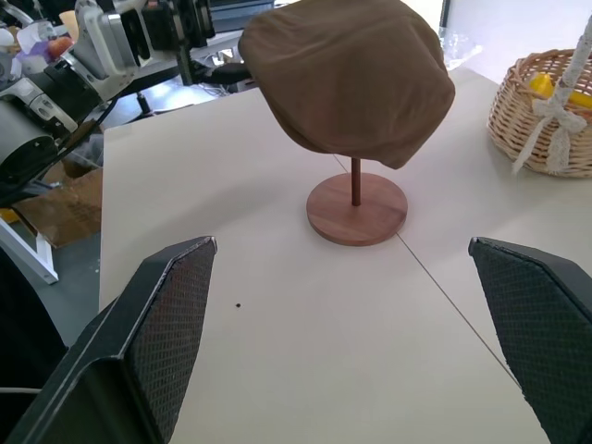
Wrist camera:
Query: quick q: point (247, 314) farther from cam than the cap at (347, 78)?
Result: yes
